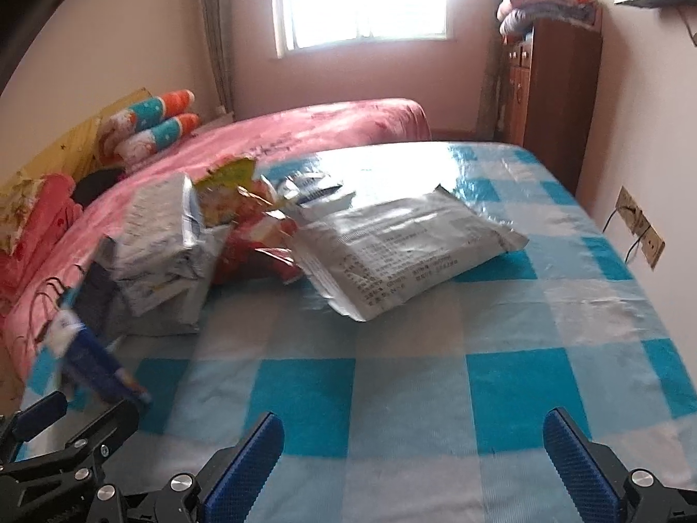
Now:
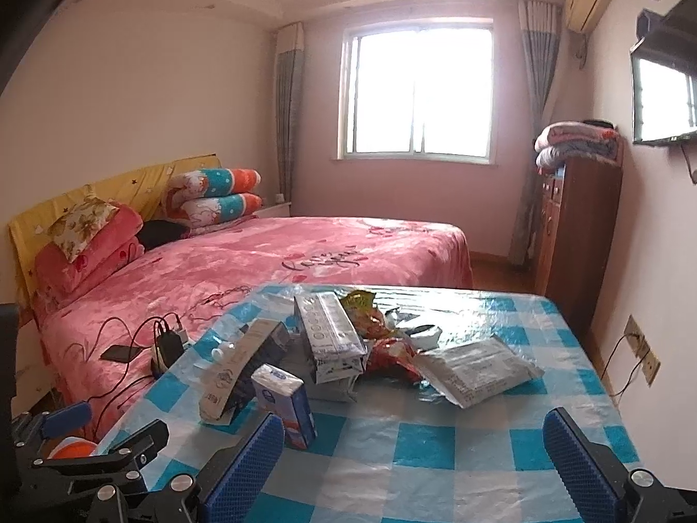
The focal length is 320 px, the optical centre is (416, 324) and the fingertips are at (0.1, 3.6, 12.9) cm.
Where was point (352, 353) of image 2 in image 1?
[169, 252]
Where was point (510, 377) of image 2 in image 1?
[465, 250]
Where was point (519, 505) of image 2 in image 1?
out of view
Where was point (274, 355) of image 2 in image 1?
[104, 286]
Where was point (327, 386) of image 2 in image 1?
[155, 316]
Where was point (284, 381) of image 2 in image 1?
[61, 334]
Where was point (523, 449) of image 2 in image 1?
[494, 402]
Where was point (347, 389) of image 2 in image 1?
[182, 314]
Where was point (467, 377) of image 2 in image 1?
[376, 257]
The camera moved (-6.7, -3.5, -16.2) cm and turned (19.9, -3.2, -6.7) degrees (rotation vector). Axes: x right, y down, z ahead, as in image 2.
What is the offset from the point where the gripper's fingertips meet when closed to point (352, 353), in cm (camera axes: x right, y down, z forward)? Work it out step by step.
Match in image 1: (169, 252)
Lens distortion: too large to triangulate
Depth by eye ≈ 31.5 cm
Right of the camera = (x - centre x) × depth / focal length = (352 - 416) × 31.5 / 320 = -6.3 cm
Down from the camera = (y - centre y) × depth / focal length = (353 - 324) × 31.5 / 320 = 2.9 cm
From the fingertips = (right, down, depth) - fingertips = (-6.3, 2.9, 31.5) - (0.1, 3.6, 12.9) = (-6.4, -0.7, 18.6) cm
Between the fingers? no
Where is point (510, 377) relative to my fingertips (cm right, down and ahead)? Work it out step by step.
Match in image 1: (465, 250)
Lens distortion: too large to triangulate
Depth by eye ≈ 35.3 cm
Right of the camera ≈ 10.8 cm
Down from the camera ≈ 6.1 cm
From the fingertips = (right, down, depth) - fingertips = (10.8, 6.1, 35.3) - (0.1, 3.6, 12.9) = (10.7, 2.5, 22.4) cm
Between the fingers? no
